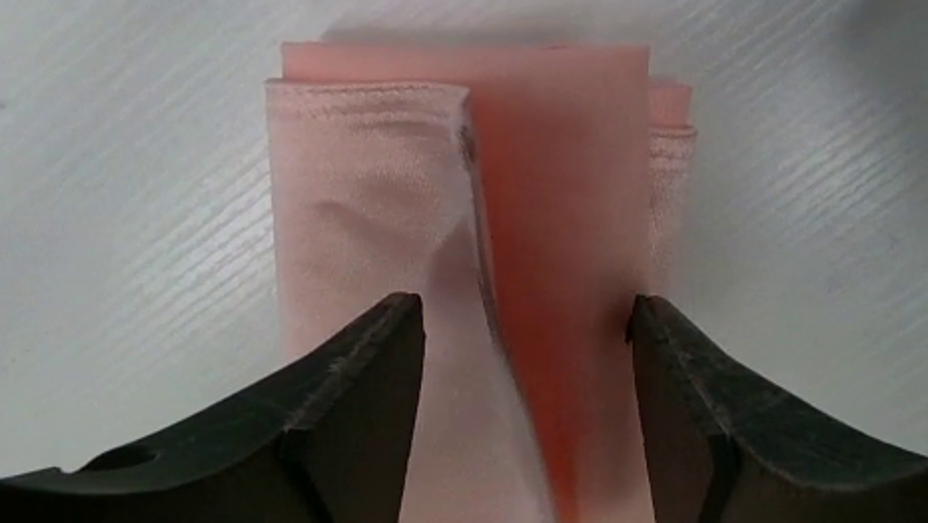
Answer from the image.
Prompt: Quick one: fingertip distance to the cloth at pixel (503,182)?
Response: About 2.9 cm

